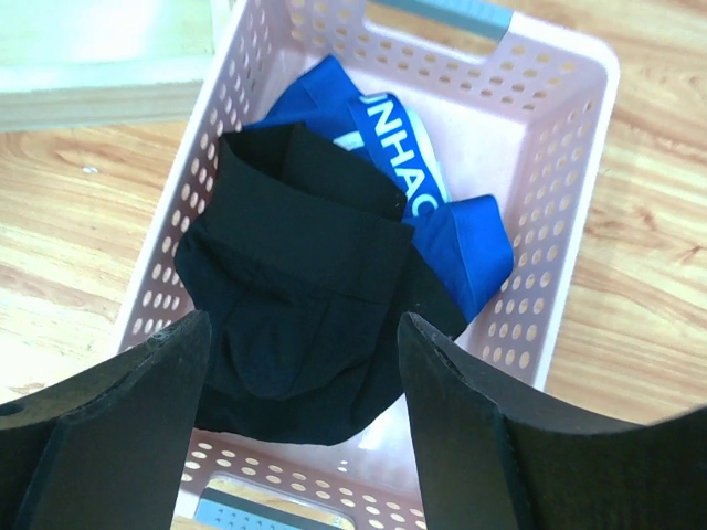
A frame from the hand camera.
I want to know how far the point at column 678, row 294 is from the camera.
About 0.344 metres.
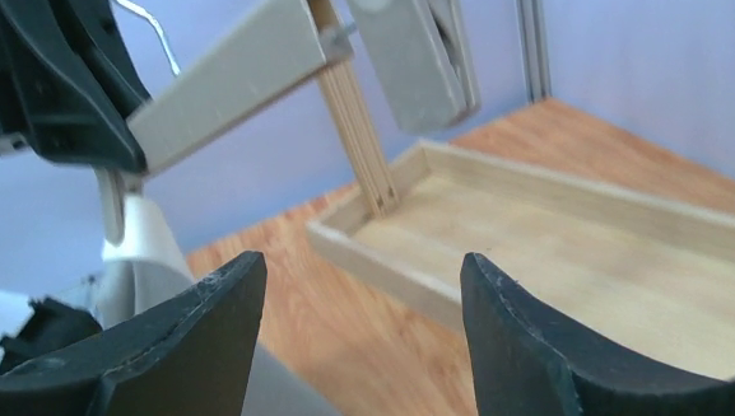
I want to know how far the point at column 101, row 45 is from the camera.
About 0.281 metres.
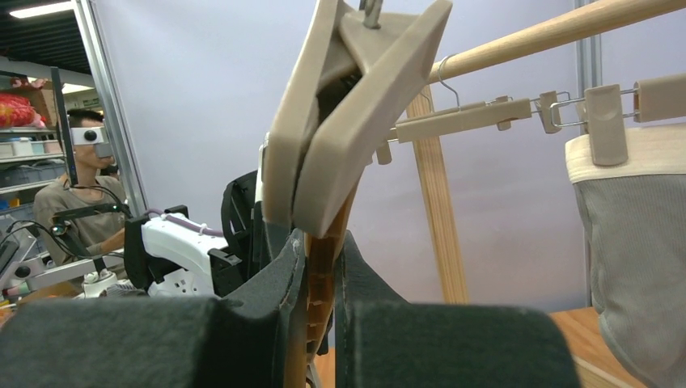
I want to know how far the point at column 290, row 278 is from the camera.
About 0.093 metres.
